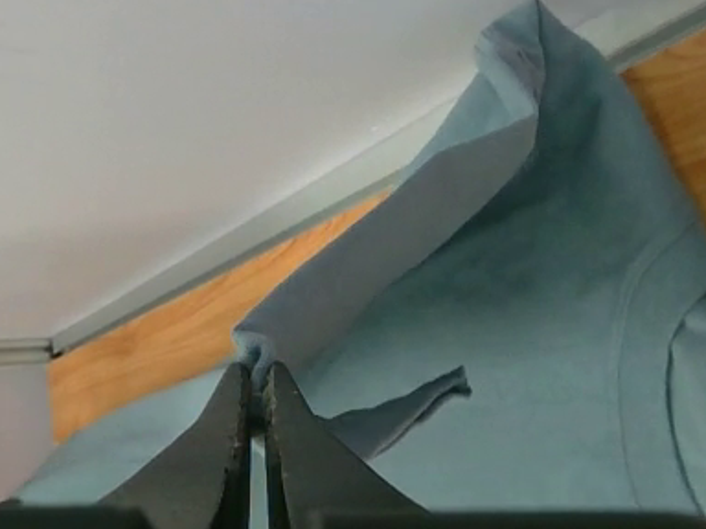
When you look at this photo, can you tell me which of the two, the spot at pixel (420,480) or the spot at pixel (368,180), is positioned farther away from the camera that took it?
The spot at pixel (368,180).
When you look at this photo, can you tell me which of the two, the spot at pixel (204,463) or the spot at pixel (26,234), is positioned farther away from the camera that took it?
The spot at pixel (26,234).
When you look at this photo, can you tell me which of the two, the spot at pixel (212,168) or the spot at pixel (616,375), is positioned farther away from the camera that took it?
The spot at pixel (212,168).
